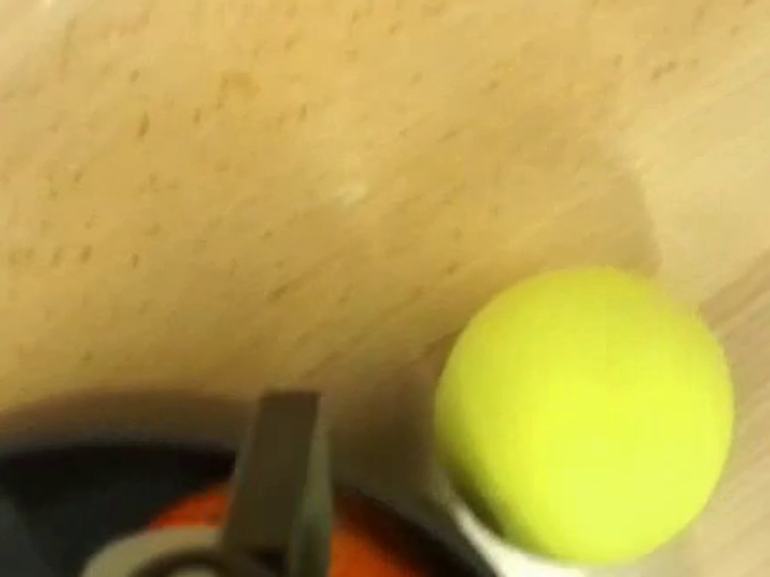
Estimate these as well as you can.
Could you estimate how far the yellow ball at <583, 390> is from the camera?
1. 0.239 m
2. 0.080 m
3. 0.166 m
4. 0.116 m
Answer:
1
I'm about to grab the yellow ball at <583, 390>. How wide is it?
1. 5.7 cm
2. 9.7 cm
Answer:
1
